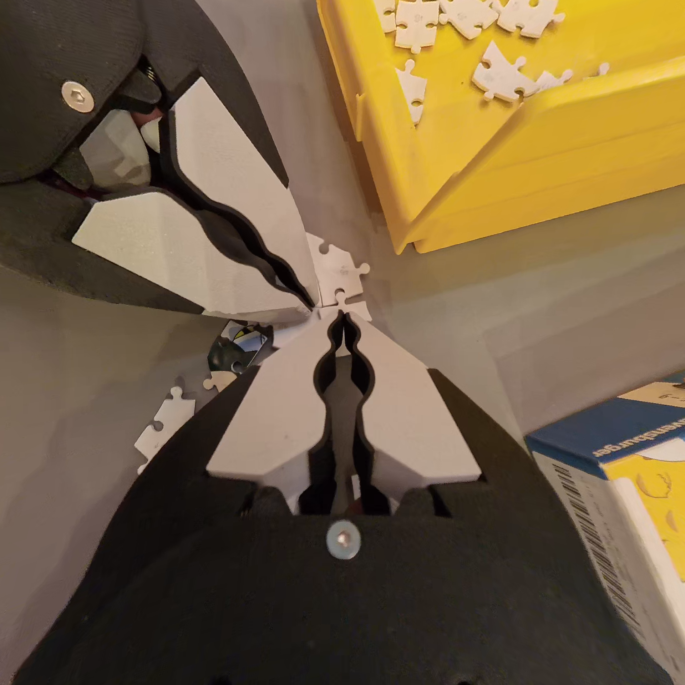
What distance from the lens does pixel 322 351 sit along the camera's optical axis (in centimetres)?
10.3

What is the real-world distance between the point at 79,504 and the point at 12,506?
0.113ft

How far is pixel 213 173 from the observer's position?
3.80 inches

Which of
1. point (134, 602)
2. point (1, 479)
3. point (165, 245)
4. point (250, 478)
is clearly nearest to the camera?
point (134, 602)

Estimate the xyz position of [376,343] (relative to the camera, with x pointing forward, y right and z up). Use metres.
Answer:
(0.107, 0.013, 0.000)

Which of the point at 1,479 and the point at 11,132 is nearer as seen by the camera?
the point at 11,132

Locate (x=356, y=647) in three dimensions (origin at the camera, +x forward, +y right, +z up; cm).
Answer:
(3.9, 0.2, -4.1)

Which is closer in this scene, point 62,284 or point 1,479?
point 62,284

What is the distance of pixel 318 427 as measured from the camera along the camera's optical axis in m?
0.07

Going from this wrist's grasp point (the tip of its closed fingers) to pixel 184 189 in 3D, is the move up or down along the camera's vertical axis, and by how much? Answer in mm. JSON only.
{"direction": "up", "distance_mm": 37}

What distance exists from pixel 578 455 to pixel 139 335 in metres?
0.21

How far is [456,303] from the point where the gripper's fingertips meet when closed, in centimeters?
6.2

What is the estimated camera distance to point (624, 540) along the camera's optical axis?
10.3cm

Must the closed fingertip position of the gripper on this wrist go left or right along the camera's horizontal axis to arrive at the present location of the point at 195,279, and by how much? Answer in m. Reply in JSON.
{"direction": "left", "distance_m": 0.053}

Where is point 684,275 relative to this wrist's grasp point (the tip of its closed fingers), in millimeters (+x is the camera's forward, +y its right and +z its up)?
(3, 184, 21)

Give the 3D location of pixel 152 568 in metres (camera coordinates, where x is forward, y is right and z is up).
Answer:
(0.046, -0.030, -0.036)

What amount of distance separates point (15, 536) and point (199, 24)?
9.28 inches

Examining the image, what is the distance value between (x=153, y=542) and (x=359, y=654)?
0.04m

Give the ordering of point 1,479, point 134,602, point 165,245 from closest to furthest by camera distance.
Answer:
point 134,602
point 165,245
point 1,479

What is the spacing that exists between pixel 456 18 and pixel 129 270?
0.760 ft

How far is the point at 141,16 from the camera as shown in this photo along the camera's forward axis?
7.4 cm

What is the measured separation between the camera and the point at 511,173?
85 millimetres

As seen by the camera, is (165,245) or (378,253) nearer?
(165,245)

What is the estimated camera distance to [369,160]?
0.446ft

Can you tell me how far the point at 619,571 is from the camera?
0.11m

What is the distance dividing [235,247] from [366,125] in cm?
7.9

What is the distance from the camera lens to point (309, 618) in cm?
4.1
